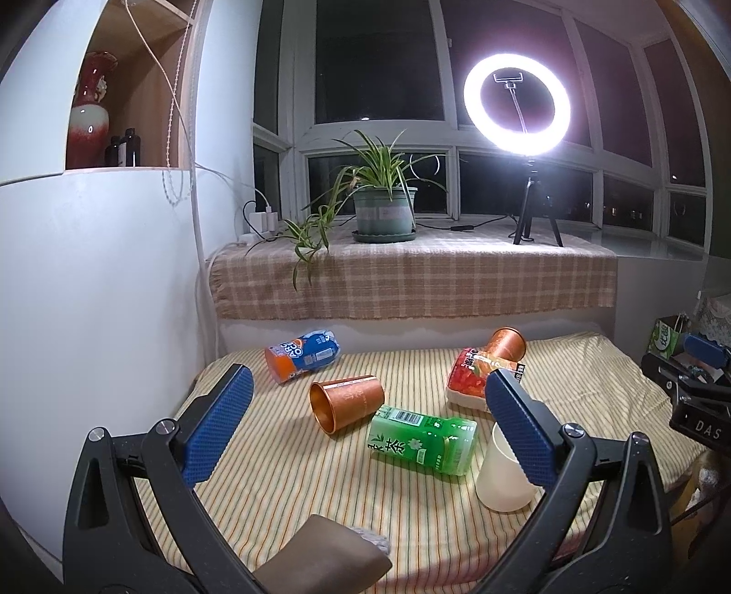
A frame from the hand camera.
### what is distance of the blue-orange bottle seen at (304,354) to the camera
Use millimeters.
Around 442 millimeters.

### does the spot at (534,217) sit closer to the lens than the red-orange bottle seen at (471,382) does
No.

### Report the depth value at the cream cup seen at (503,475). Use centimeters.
Around 18.4 centimeters.

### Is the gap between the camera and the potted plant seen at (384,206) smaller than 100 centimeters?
Yes.

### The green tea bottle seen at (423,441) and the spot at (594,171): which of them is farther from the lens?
The spot at (594,171).

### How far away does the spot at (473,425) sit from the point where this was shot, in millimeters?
Around 252 millimeters.

